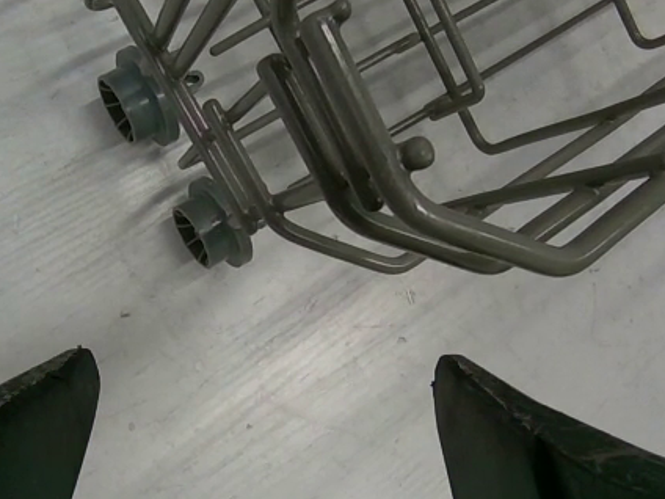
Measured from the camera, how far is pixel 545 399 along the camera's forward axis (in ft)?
1.026

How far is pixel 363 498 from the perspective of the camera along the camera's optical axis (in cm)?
26.6

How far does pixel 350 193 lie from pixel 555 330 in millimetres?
233

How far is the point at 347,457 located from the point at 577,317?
0.476 ft

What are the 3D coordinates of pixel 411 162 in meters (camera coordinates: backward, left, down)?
(-0.102, -0.013, -0.014)

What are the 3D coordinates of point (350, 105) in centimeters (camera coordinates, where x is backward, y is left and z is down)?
(-10.0, -0.3, -2.3)

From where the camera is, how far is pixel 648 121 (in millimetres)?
357

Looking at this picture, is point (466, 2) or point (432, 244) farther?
point (466, 2)

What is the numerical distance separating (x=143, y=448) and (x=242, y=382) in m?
0.047

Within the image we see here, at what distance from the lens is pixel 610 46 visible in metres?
0.349

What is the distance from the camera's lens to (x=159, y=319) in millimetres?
236

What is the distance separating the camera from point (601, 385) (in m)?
0.329

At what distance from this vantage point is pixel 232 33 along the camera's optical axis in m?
0.250

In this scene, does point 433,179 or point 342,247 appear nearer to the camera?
point 342,247

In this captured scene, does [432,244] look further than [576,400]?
No

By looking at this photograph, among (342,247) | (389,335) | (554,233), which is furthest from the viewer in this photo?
(389,335)

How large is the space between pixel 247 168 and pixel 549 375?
0.223 metres

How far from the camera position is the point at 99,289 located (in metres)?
0.228

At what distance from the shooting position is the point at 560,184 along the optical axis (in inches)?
6.03

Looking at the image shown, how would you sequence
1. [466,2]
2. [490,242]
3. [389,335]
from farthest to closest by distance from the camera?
[466,2]
[389,335]
[490,242]

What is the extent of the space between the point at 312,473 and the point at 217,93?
16.4 centimetres

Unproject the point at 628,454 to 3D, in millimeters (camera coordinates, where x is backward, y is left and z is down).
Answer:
(-84, -40, 28)

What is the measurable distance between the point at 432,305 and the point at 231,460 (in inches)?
4.53
